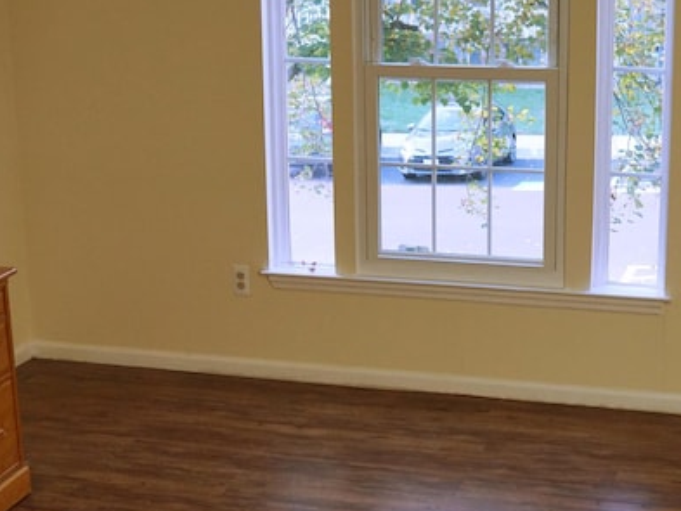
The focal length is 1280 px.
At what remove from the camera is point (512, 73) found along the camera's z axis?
4511 millimetres

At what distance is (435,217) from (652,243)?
800mm

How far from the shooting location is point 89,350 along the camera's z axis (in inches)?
208

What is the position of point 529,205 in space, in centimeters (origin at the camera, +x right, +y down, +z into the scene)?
(69, -18, 465)

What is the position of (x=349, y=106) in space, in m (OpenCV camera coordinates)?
(0.03, -0.55, 4.72)

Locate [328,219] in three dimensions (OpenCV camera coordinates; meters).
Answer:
(-0.05, -0.14, 4.95)

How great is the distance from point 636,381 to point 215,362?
165cm

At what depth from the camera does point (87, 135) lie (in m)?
5.08

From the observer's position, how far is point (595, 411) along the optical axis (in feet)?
15.1

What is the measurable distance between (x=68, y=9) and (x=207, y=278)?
3.82ft

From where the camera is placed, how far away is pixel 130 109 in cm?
499

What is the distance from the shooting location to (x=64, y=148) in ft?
16.8

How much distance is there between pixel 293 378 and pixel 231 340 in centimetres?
30

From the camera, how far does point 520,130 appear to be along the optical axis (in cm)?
458

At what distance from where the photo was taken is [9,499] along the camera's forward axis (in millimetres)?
3941

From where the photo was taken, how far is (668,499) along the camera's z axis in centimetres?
389

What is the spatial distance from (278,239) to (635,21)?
1.59 m

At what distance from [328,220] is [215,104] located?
616 millimetres
